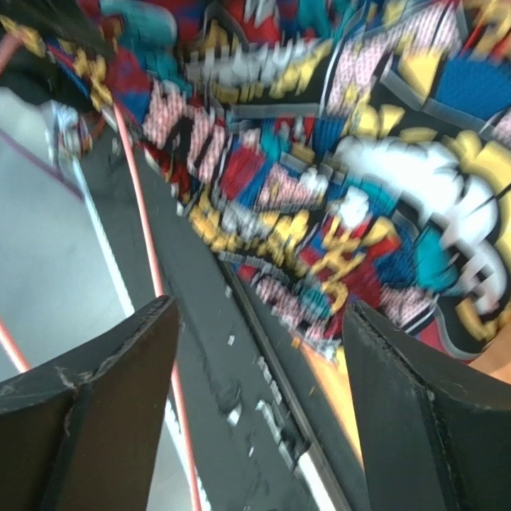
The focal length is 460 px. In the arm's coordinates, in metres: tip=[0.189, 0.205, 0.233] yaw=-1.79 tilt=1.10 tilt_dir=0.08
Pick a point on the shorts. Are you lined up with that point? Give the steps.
Shorts: pixel (407, 160)
Spot straight below the gripper: (411, 312)
Error right in the image ≈ 0.012 m
Error up in the image ≈ 0.102 m
Image right, in the arm's axes = (cos(yaw), sin(yaw)) = (cos(-1.79), sin(-1.79)) = (-0.217, -0.976)
Image up, in the arm's axes = (-sin(yaw), cos(yaw)) = (0.976, -0.217)
Move = error right × image right + error up × image up = 0.012 × (-0.217, -0.976) + 0.102 × (0.976, -0.217) = (0.097, -0.034) m
Goal = tip + move = (0.189, 0.205) + (0.097, -0.034) = (0.286, 0.171) m
Length of the move = √(0.097² + (-0.034)²) = 0.103 m
Lined up (within 0.02 m)? 0.103 ≥ 0.02, so no
